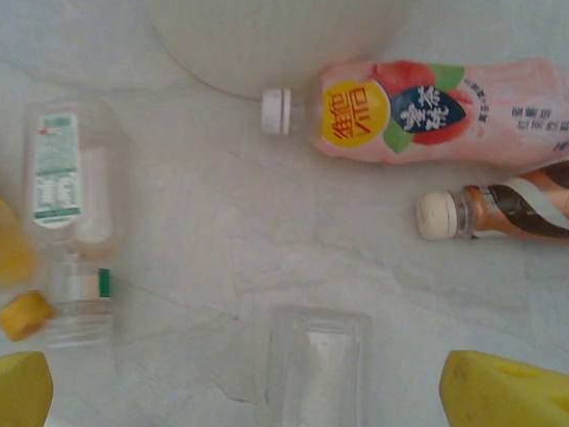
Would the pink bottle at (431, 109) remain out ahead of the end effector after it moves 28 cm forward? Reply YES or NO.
NO.

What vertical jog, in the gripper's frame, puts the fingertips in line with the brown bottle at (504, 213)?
Down 3.8 cm.

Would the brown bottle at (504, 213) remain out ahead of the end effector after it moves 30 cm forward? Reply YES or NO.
NO.

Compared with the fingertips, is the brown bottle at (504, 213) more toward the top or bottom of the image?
Top.

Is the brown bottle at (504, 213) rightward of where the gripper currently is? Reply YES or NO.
YES.

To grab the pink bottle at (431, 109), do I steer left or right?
Right.

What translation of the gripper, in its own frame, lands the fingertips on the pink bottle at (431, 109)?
Right 11.8 cm / up 2.2 cm / forward 19.0 cm.

